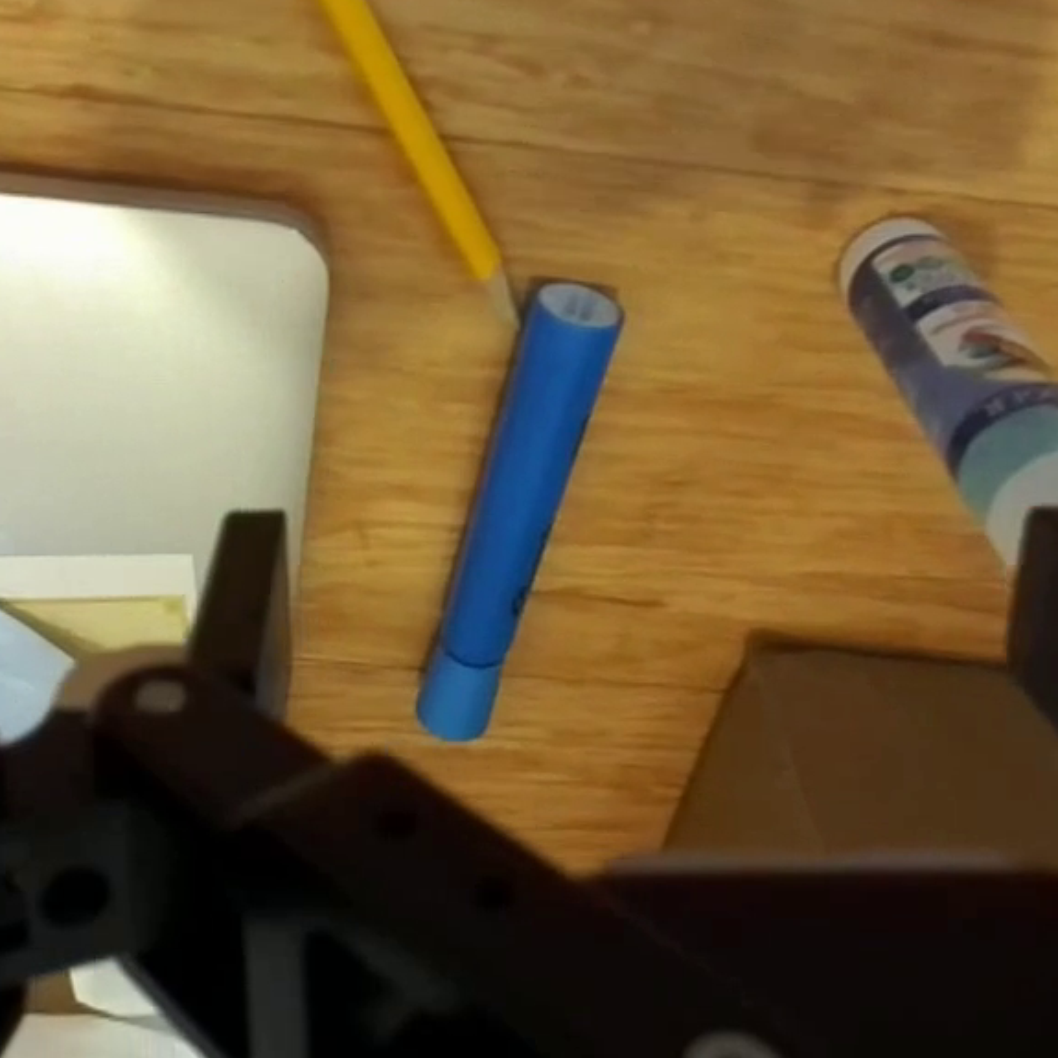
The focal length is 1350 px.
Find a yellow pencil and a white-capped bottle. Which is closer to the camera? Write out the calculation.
Yellow pencil: at (370, 37), depth ≈ 23.7 cm
White-capped bottle: at (994, 385), depth ≈ 21.5 cm
Compare the depths: 21.5 < 23.7
Closer: white-capped bottle
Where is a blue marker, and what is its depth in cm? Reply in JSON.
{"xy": [525, 506], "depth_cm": 28.2}
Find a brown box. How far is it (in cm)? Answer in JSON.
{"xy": [902, 751], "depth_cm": 29.8}
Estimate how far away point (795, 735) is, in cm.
29.9
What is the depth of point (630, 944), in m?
0.078
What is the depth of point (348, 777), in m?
0.097
